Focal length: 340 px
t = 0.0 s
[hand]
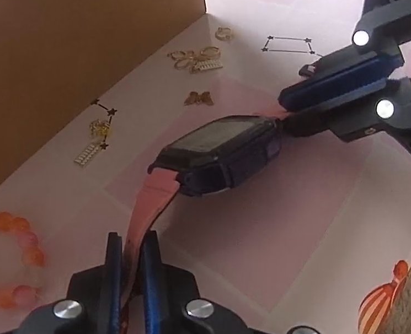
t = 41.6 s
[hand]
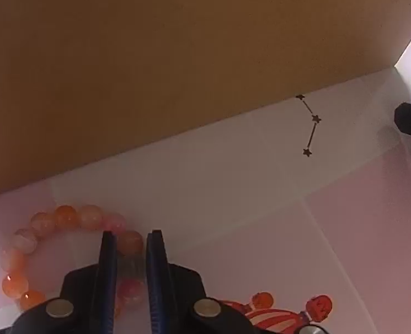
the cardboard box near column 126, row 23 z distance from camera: 3.4 inches.
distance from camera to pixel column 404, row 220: 6.3 inches.
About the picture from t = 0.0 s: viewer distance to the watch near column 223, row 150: 4.8 inches.
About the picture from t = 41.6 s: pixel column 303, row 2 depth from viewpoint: 4.5 inches.
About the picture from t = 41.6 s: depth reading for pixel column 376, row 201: 6.3 inches.
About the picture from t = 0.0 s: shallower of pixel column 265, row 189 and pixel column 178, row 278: Pixel column 178, row 278.
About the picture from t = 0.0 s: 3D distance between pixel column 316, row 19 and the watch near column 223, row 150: 6.2 inches.
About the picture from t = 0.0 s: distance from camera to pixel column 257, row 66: 7.5 inches.
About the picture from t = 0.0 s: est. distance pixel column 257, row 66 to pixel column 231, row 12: 2.6 inches.
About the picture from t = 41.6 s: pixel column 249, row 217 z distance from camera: 5.6 inches.
